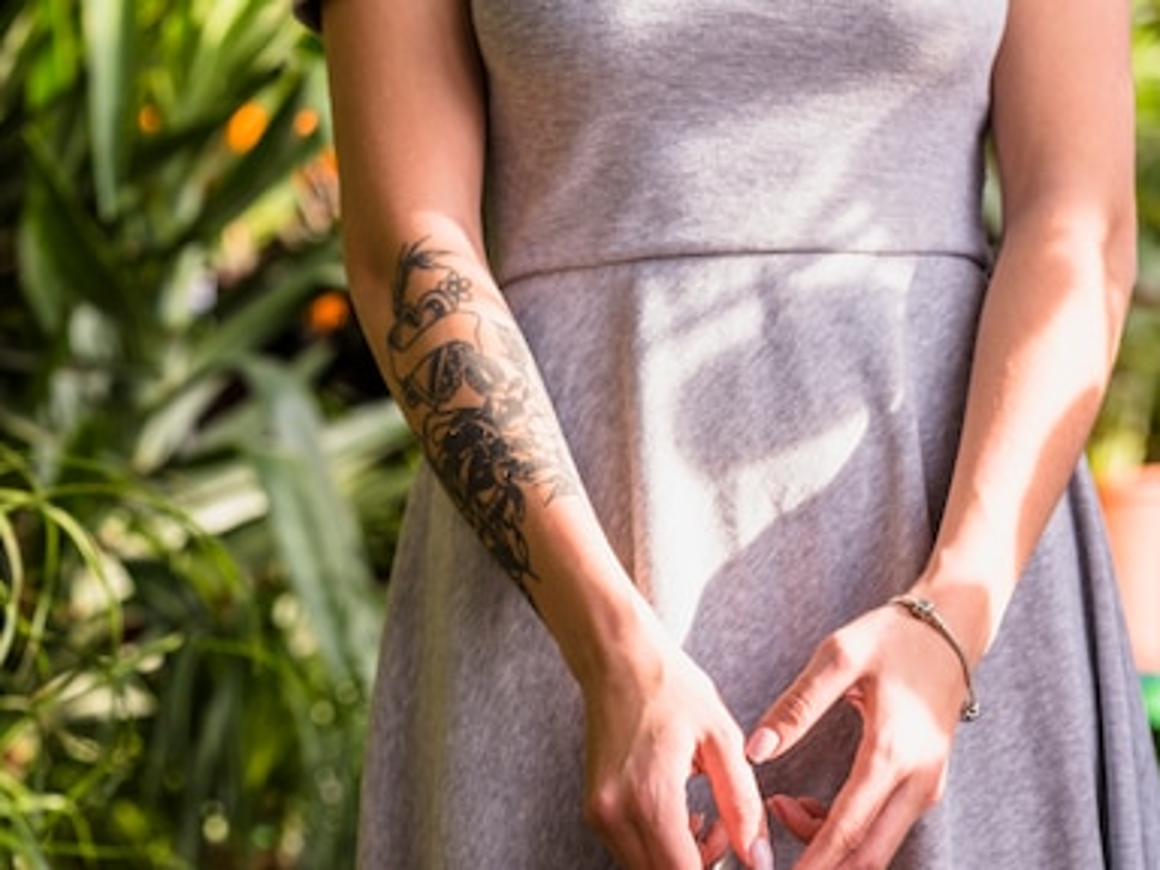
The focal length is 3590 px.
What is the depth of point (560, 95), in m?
2.039
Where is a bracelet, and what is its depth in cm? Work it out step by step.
Location: (947, 638)
Edges: (913, 596), (980, 711)
Apparent size = √((980 - 913)² + (711 - 596)²) = 133 px
Real size ≈ 7.1 cm
Depth = focal length × real size / apparent size = 3590 × 7.1 / 133 = 191.6 cm
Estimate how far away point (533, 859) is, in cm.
201.9
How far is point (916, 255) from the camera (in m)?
2.039
